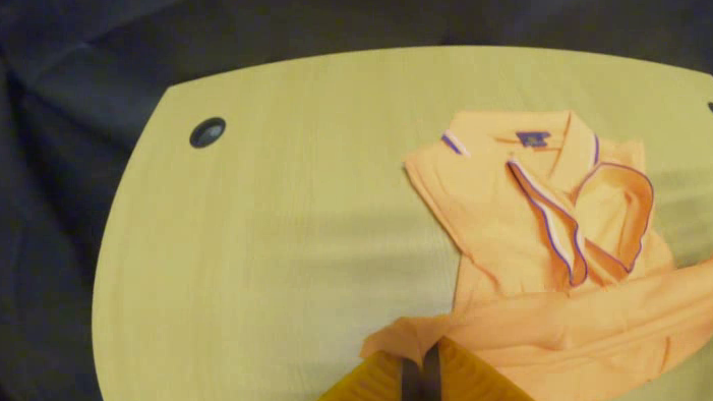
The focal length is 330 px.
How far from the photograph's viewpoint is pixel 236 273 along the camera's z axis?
0.953 feet

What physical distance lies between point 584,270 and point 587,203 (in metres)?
0.09

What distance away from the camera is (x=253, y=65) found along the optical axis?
1.653ft

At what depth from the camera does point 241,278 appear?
0.29 m

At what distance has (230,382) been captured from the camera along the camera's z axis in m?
0.23

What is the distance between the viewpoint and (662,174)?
0.890 ft

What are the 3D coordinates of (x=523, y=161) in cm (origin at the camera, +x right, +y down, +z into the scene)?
(17.4, -4.7, 30.7)

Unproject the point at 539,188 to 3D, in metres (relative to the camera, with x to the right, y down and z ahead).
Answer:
(0.174, -0.012, 0.275)

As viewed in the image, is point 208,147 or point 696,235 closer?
point 696,235

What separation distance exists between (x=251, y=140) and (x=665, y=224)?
51.8 cm

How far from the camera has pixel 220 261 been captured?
0.30 m

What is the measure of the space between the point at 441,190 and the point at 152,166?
39.7 centimetres

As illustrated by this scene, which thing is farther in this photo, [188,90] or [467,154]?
[188,90]

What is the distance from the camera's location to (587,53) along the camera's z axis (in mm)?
415

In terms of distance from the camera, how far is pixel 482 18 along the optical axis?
0.40 meters

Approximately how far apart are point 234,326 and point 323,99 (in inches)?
13.27

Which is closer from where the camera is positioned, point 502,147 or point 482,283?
point 482,283

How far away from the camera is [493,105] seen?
379 millimetres

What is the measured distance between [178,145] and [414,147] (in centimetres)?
33.5

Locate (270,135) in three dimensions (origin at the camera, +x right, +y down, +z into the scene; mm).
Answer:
(-114, -93, 405)

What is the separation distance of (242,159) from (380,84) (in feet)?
0.72
